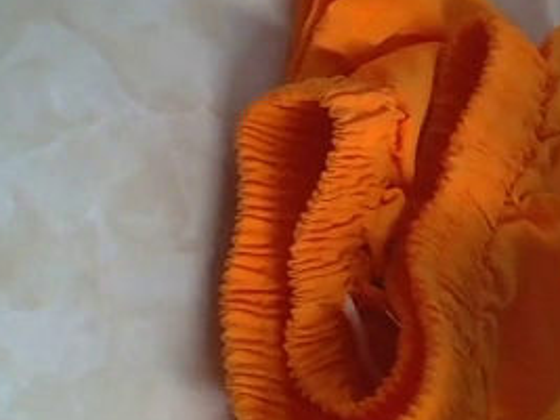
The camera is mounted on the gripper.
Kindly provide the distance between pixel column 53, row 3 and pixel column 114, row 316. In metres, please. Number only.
0.086

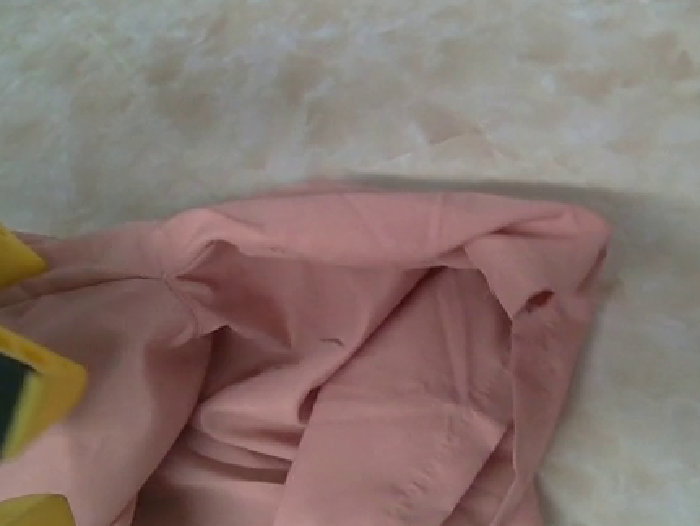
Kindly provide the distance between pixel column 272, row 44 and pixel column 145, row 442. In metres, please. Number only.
0.335

